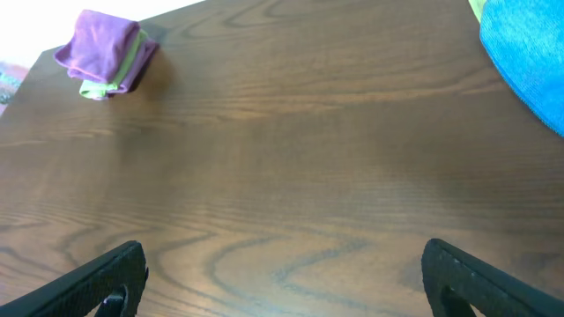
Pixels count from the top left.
Robot, is the blue cloth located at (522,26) under 79cm from your finger tips? Yes or no? Yes.
